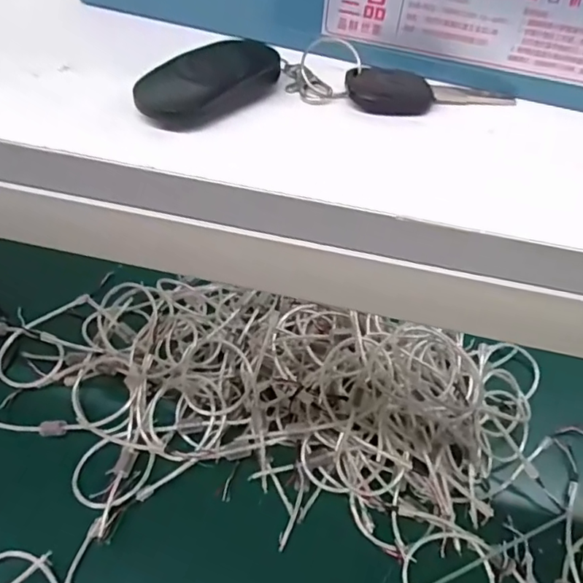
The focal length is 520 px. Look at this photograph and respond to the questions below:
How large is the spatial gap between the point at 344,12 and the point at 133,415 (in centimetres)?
44.7

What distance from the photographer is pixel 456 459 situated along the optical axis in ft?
1.805

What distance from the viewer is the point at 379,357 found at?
0.530m

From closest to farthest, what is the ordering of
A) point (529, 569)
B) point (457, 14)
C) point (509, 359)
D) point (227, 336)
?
point (457, 14) → point (529, 569) → point (227, 336) → point (509, 359)

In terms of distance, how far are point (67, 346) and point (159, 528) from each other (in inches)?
9.08

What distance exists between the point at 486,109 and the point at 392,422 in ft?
1.246

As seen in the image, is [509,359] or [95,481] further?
[509,359]

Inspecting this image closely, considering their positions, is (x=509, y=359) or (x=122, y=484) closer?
(x=122, y=484)

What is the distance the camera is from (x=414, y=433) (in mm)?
512

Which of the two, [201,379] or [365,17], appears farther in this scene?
[201,379]

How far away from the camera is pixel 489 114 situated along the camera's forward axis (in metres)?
0.219

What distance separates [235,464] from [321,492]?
0.093 metres

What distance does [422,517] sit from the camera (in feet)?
1.682

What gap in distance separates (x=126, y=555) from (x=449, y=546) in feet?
1.019

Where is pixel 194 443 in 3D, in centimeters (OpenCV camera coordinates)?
(-10.3, 16.1, 55.2)

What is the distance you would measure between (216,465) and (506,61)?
448 mm

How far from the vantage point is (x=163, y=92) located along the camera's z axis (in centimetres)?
19.3

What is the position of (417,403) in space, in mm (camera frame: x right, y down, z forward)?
(126, 111, 519)

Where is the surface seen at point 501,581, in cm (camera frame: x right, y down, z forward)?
(19.6, 27.0, 48.6)

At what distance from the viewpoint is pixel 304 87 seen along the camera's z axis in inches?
8.65

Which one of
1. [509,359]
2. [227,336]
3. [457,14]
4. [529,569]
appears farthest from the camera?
[509,359]

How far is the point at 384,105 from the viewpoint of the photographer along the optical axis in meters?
0.216

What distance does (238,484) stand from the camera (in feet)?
1.759
